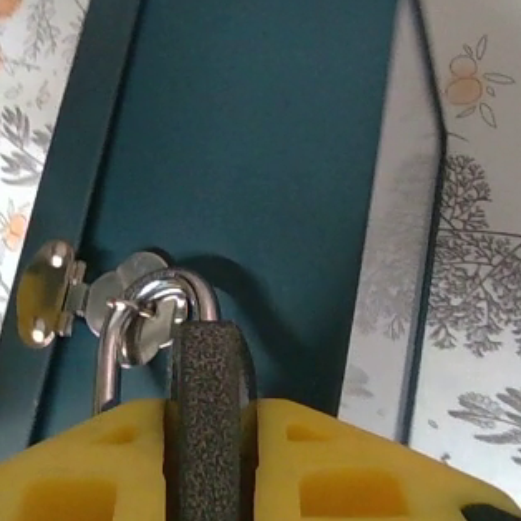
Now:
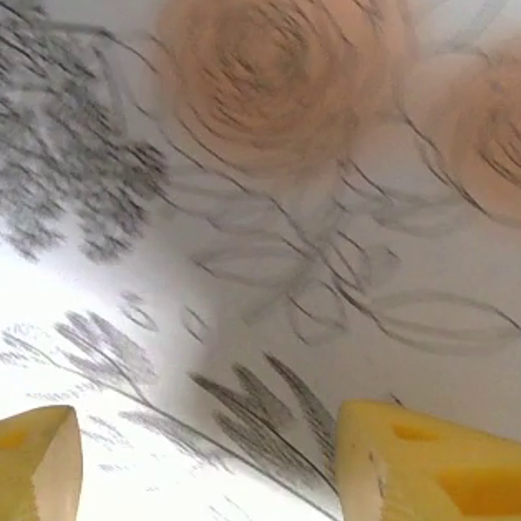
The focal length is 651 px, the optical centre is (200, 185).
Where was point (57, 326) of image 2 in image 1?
[498, 395]
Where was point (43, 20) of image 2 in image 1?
[486, 228]
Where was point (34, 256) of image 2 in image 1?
[482, 354]
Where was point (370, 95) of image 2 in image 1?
out of view
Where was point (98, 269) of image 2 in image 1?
out of view
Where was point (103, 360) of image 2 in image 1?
out of view
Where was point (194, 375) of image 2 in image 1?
out of view
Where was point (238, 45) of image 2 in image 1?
out of view
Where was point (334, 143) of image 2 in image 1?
out of view
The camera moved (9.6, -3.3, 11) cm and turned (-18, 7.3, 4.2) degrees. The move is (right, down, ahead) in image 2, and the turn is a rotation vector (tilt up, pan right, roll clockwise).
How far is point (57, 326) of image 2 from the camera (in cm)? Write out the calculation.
Match in image 1: (498, 395)
Lens distortion: small
With the camera's turn undone = (498, 395) rotated by (18, -7.3, -4.2) degrees = (398, 162)
Parallax in x = 398 − 57 = 341 px
Pixels from centre = 398 − 200 = 198 px
Depth = (focal length × move right − pixels from centre × move ahead) / parallax = (651 × 9.6 − 198 × 11) / 341 = (6249.6 − 2178) / 341 = 4071.6 / 341 = 11.9 cm
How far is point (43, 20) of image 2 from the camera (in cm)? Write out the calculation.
Match in image 1: (486, 228)
Lens distortion: small
With the camera's turn undone = (486, 228) rotated by (18, -7.3, -4.2) degrees = (394, 5)
Parallax in x = 394 − 43 = 351 px
Pixels from centre = 394 − 200 = 194 px
Depth = (focal length × move right − pixels from centre × move ahead) / parallax = (651 × 9.6 − 194 × 11) / 351 = (6249.6 − 2134) / 351 = 4115.6 / 351 = 11.7 cm
